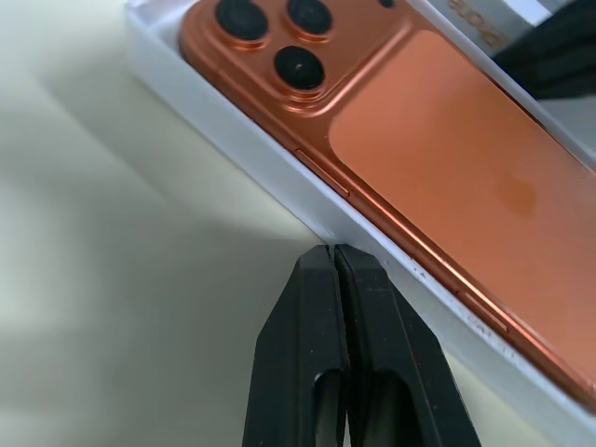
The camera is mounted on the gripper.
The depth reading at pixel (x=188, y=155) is 0.104 meters.
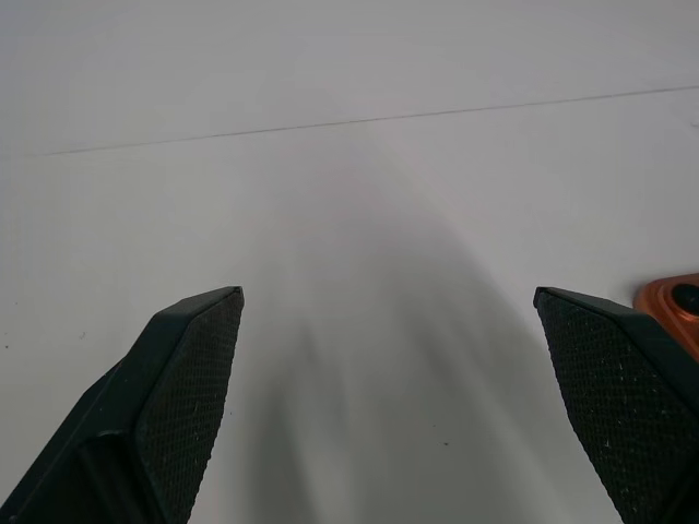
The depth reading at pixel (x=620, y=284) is 0.192 meters.
